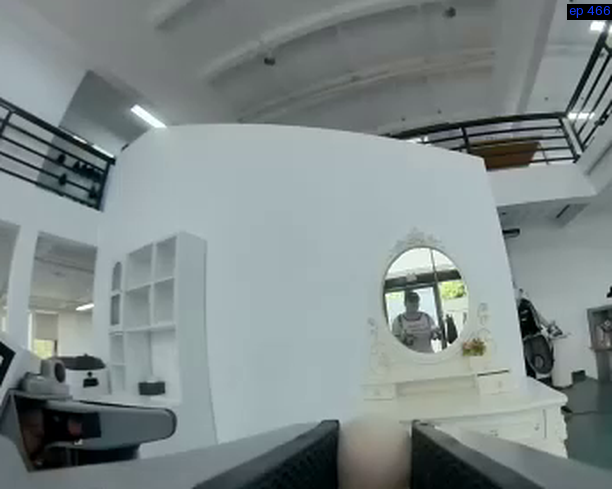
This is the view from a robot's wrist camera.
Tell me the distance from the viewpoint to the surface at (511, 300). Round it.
1.1 m
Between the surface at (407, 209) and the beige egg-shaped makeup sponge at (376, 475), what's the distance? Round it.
1.5 m
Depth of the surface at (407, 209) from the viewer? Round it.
1.4 m
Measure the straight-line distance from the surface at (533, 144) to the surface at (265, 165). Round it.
3.4 m
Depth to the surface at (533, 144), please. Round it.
2.7 m
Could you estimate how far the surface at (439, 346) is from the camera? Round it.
1.1 m
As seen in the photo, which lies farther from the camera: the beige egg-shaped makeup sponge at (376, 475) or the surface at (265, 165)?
the surface at (265, 165)
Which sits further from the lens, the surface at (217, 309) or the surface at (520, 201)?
the surface at (520, 201)
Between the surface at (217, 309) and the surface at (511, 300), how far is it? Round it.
1.8 m
